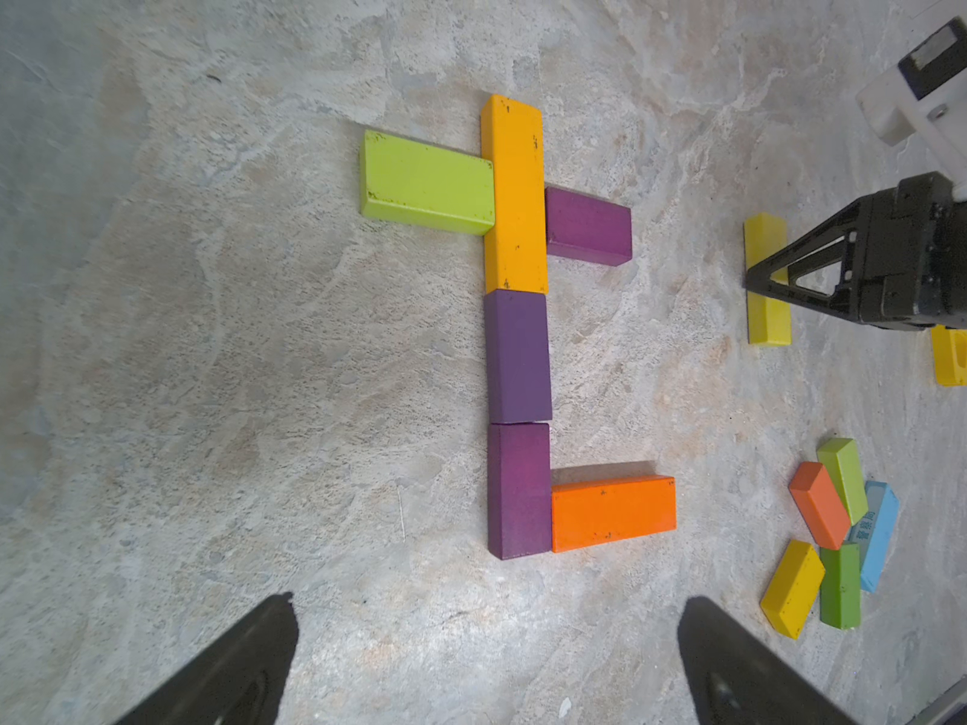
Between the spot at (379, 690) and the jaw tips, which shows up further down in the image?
The spot at (379, 690).
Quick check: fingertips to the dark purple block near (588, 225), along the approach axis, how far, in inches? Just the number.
6.6
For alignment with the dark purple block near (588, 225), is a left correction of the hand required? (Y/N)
N.
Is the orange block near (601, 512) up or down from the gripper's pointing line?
down
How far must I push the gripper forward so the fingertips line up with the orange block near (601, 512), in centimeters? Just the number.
9.7
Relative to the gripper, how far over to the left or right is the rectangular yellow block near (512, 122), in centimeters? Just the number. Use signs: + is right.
+1.1
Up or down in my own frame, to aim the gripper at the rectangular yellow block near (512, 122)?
up
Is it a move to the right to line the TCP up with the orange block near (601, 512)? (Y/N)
Y.
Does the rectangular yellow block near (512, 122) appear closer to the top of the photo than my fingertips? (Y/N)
Y.
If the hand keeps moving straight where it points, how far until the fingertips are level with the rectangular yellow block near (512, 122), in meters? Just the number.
0.169
